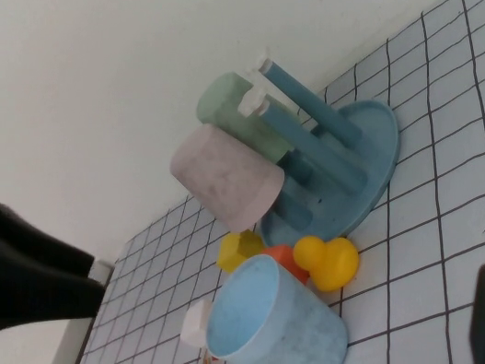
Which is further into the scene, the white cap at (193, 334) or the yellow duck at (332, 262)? It would be the white cap.
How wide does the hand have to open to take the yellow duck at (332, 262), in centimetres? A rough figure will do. Just about 4 centimetres.
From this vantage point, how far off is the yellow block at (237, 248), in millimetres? The camera is 458 millimetres from the yellow block at (237, 248).
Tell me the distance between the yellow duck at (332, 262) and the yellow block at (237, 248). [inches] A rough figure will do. 4 inches or so.
